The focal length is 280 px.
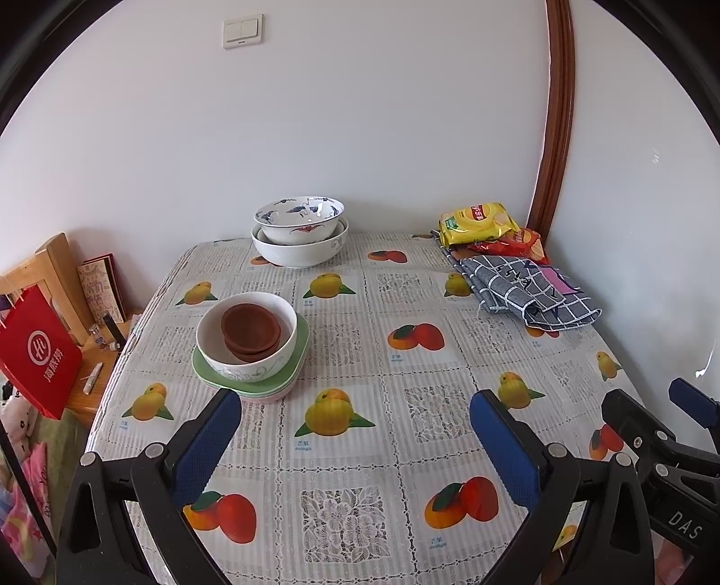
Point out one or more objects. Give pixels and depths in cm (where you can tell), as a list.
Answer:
- blue-painted porcelain bowl (299, 218)
- folded checked cloth (527, 293)
- square tabletop (360, 450): 26.9 cm
- larger white bowl (299, 252): 47.2 cm

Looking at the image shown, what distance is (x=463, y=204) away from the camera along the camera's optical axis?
665mm

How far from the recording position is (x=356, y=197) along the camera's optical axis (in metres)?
0.626

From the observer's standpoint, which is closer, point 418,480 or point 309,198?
point 418,480

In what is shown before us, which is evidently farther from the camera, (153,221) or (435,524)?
(153,221)

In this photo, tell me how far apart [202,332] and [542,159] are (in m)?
0.912

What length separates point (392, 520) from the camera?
209 mm

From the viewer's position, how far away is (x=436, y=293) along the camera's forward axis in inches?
19.25

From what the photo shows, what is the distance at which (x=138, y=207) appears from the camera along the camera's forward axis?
1.737ft

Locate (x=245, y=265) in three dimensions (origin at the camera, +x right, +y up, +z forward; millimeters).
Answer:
(-229, 99, 538)

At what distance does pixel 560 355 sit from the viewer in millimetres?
373

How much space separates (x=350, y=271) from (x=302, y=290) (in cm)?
10.6

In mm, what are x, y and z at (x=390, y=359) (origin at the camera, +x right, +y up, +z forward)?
(47, -62, 370)

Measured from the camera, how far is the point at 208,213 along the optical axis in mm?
589

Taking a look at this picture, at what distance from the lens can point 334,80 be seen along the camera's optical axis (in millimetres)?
443

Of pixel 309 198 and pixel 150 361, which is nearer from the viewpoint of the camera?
pixel 150 361

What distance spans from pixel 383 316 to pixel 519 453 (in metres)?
0.368

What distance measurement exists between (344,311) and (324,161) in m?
0.369
